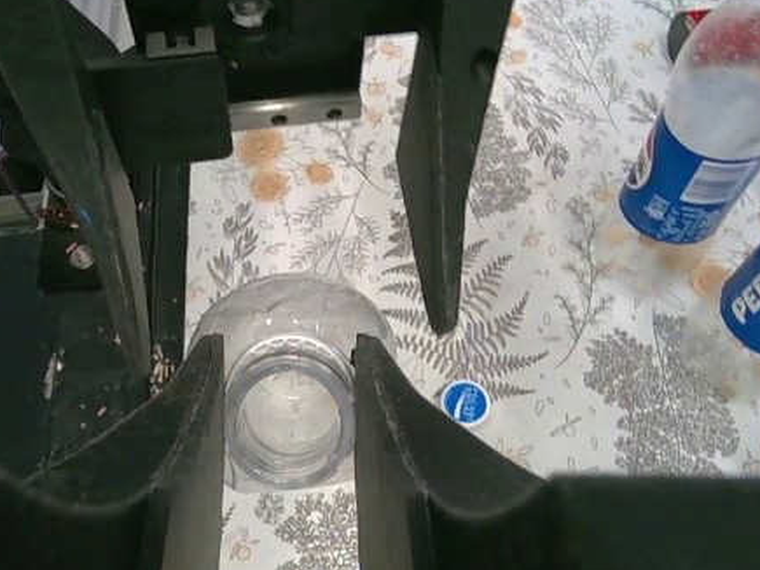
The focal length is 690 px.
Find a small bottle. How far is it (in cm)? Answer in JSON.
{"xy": [734, 105], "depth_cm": 30.0}
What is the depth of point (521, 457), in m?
0.40
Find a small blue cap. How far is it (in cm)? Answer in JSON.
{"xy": [467, 404], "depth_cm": 40.2}
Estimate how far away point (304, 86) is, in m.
0.24
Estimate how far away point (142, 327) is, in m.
0.20
